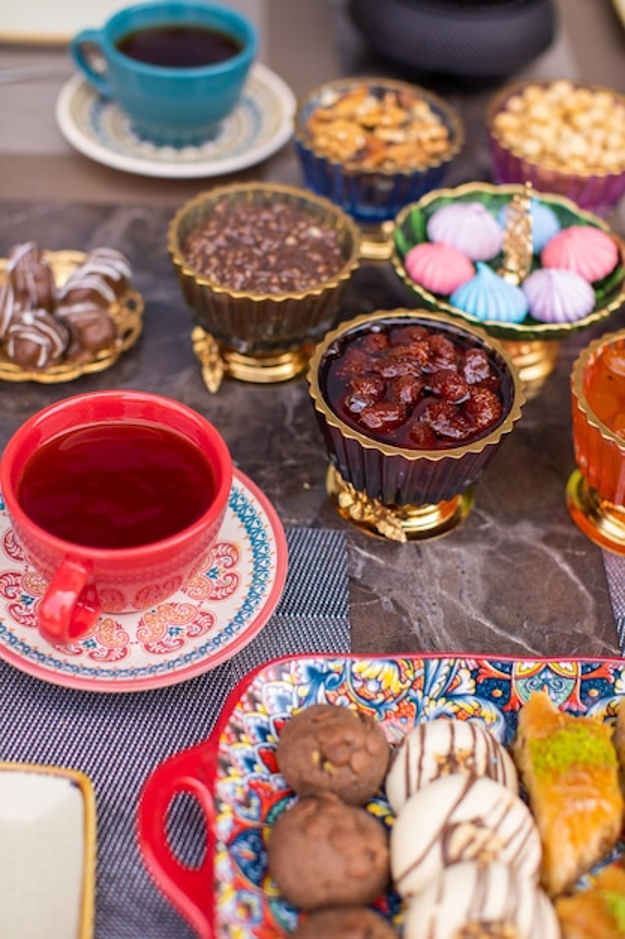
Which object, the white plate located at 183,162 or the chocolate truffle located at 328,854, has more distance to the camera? the white plate
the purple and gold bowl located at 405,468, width approximately 4.1 inches
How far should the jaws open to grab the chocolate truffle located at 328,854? approximately 1.8 inches
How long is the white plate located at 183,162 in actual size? approximately 5.7 inches
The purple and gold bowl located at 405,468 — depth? approximately 27.8 inches
